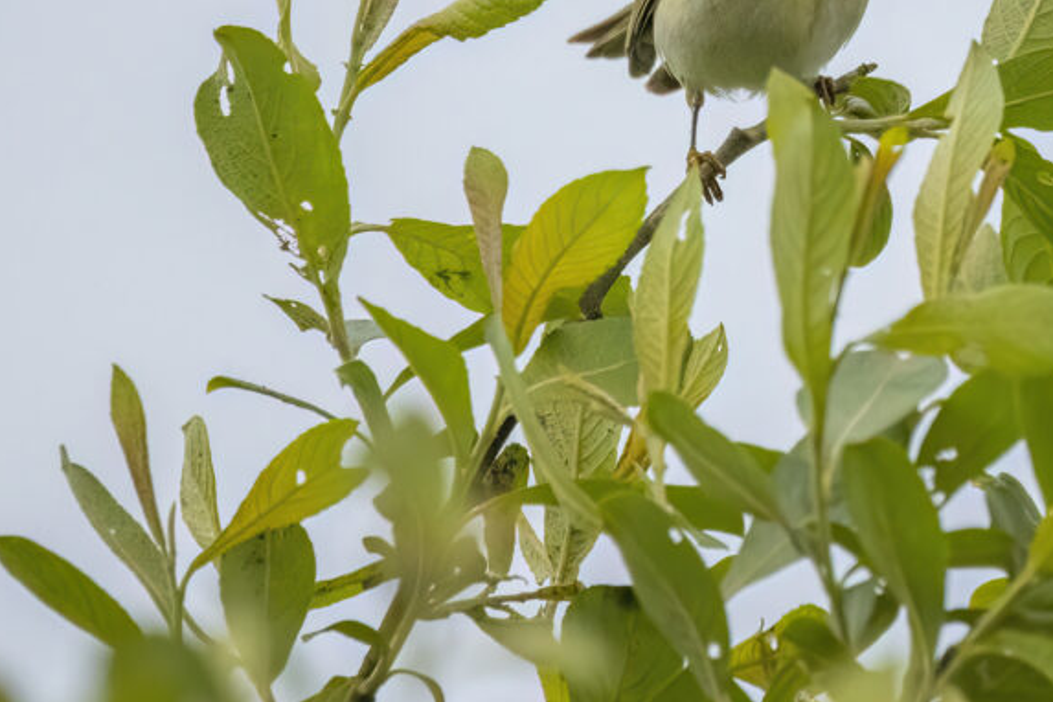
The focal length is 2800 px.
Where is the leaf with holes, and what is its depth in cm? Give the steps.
Position in the image: (274, 144)
Endpoints: (217, 30), (333, 263)
Size in the image = √((333 - 217)² + (263 - 30)²) = 260 px
True size ≈ 5.2 cm
Depth = focal length × true size / size in the image = 2800 × 5.2 / 260 = 56.0 cm
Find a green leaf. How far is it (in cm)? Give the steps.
Position in the image: (807, 225)
Endpoints: (796, 81), (820, 397)
Size in the image = √((820 - 796)² + (397 - 81)²) = 317 px
True size ≈ 5.5 cm
Depth = focal length × true size / size in the image = 2800 × 5.5 / 317 = 48.6 cm
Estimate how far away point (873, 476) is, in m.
0.49
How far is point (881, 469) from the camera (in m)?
0.49
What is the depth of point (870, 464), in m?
0.49
